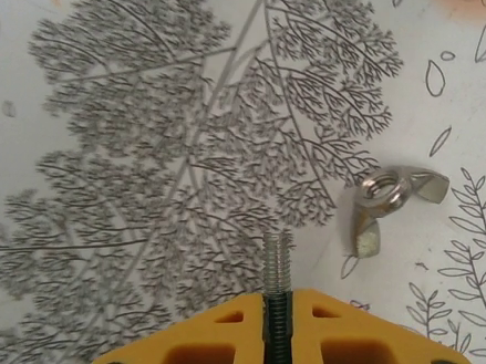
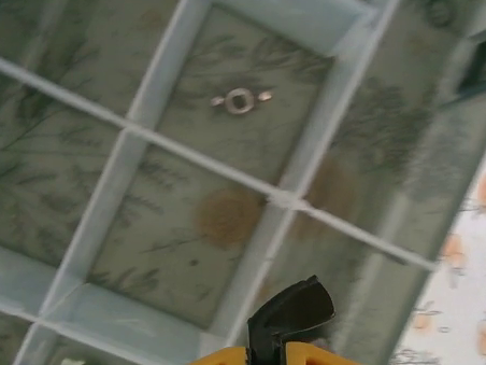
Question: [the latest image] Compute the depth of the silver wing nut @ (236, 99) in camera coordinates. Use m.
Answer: 0.205 m

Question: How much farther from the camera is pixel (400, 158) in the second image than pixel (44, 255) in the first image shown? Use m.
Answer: 0.101 m

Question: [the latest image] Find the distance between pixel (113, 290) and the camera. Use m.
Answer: 0.200 m

